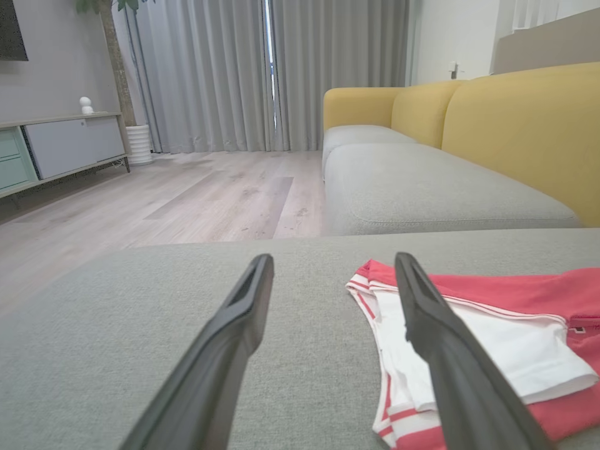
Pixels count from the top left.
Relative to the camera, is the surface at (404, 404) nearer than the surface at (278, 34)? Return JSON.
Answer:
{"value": true}
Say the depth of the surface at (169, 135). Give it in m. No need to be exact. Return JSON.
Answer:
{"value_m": 3.8}
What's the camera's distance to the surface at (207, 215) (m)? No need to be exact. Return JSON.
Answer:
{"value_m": 1.7}
